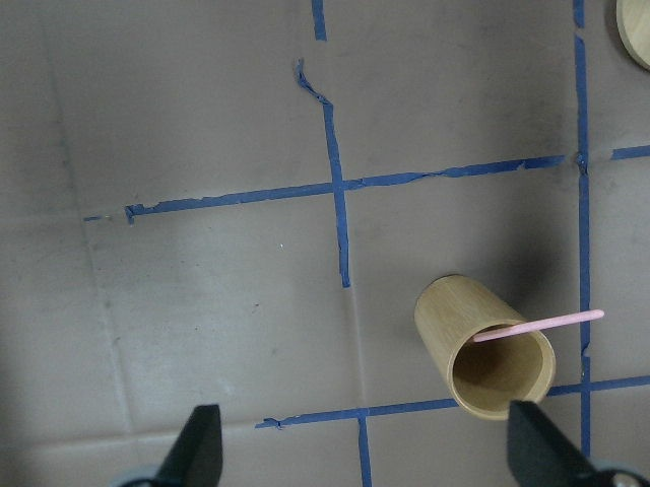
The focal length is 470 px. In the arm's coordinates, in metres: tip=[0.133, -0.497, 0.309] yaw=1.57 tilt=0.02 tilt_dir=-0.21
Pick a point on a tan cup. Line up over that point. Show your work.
Tan cup: at (485, 374)
Spot straight below the gripper: (341, 266)
Offset right in the image ≈ 0.126 m
Offset up in the image ≈ -0.090 m
Image right, in the arm's axes = (cos(yaw), sin(yaw)) = (cos(1.57), sin(1.57)) = (0.001, 1.000)
Image up, in the arm's axes = (-sin(yaw), cos(yaw)) = (-1.000, 0.001)
Move = offset right × image right + offset up × image up = 0.126 × (0.001, 1.000) + (-0.090) × (-1.000, 0.001) = (0.090, 0.126) m
New position = tip + move = (0.133, -0.497) + (0.090, 0.126) = (0.223, -0.371) m
Length of the move = √(0.090² + 0.126²) = 0.155 m
Lined up before the move (within 0.02 m)? 0.155 ≥ 0.02, so no
